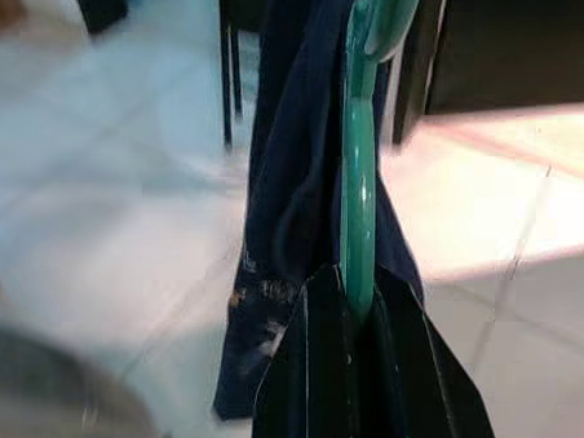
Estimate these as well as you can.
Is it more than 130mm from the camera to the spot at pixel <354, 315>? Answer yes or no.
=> no
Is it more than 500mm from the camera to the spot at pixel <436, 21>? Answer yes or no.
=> yes
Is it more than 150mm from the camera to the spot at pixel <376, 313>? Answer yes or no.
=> no
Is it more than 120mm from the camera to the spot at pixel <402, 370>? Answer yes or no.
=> no
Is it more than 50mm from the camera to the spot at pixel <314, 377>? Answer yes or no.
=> yes
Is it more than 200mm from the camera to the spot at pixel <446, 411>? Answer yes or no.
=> no
